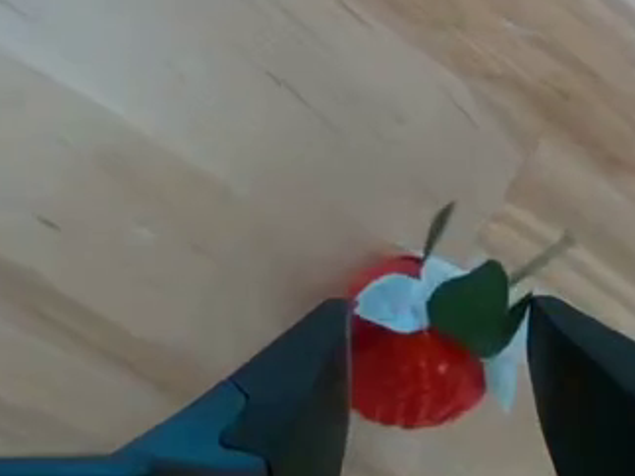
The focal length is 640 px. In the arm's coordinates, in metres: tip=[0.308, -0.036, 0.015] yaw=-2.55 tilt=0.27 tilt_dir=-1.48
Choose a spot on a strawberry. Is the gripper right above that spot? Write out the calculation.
Strawberry: at (417, 358)
Where the gripper would land: (433, 305)
Error right in the image ≈ -0.002 m
Error up in the image ≈ -0.011 m
Image right, in the arm's axes = (cos(yaw), sin(yaw)) = (cos(-2.55), sin(-2.55)) = (-0.830, -0.558)
Image up, in the arm's axes = (-sin(yaw), cos(yaw)) = (0.558, -0.830)
Move = error right × image right + error up × image up = -0.002 × (-0.830, -0.558) + (-0.011) × (0.558, -0.830) = (-0.004, 0.010) m
New position = tip + move = (0.308, -0.036) + (-0.004, 0.010) = (0.304, -0.026) m
Distance to move = √((-0.004)² + 0.010²) = 0.011 m
Lined up (within 0.02 m)? 0.011 < 0.02, so yes
